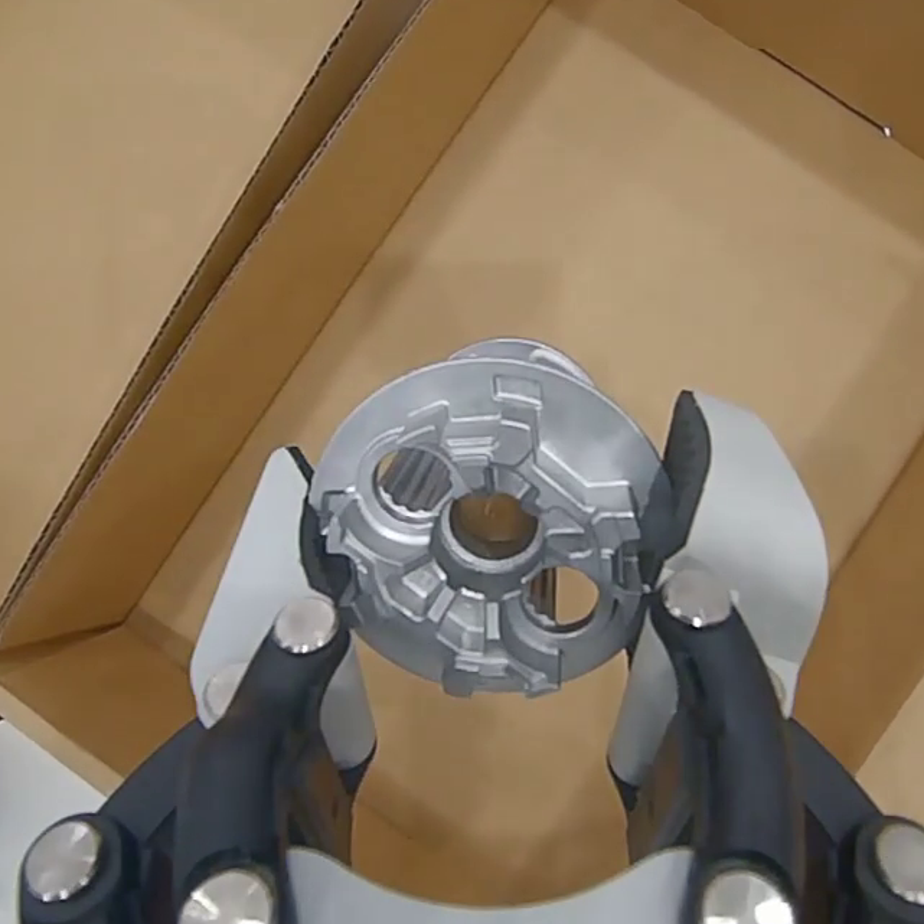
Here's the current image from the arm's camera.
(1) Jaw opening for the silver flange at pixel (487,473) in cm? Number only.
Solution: 5.3
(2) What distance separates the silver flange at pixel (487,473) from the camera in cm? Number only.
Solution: 11.1
